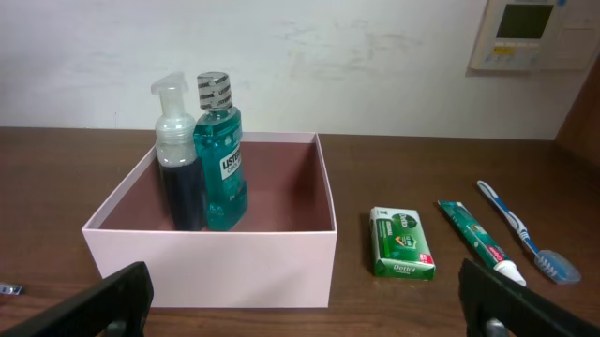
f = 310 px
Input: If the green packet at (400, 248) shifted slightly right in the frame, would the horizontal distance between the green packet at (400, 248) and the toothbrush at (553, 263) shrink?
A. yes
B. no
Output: A
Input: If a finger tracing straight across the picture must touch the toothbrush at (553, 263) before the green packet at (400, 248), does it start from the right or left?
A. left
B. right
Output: B
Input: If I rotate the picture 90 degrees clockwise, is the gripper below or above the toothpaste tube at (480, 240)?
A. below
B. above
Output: B
